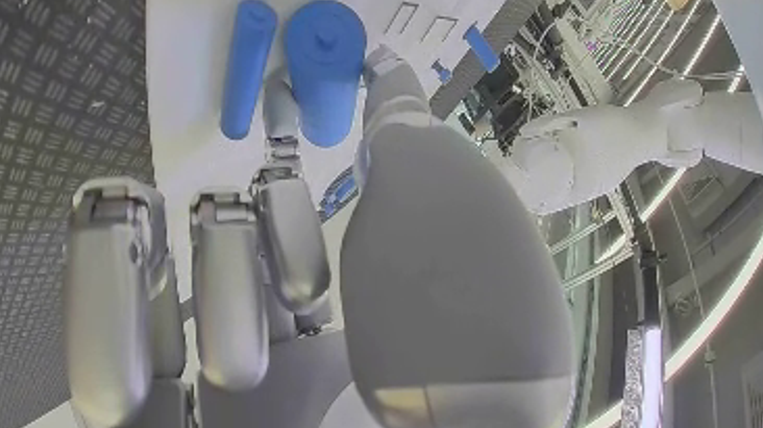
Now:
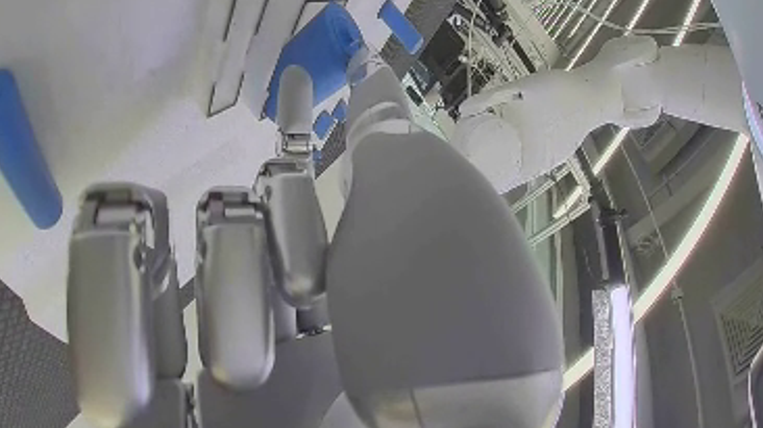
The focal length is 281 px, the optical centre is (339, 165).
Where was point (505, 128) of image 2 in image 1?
[560, 151]
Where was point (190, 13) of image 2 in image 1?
[362, 7]
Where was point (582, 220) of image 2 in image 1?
[623, 265]
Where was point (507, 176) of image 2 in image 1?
[560, 195]
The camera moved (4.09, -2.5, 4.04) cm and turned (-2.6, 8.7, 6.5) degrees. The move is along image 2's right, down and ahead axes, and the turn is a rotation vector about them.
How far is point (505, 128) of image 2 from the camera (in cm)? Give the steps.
Match in image 1: (560, 151)
Lens distortion: too large to triangulate
Depth by eye ~ 31.3 cm
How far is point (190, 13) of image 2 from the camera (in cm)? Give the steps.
Match in image 1: (362, 7)
Lens distortion: too large to triangulate
Depth by eye ~ 9.3 cm
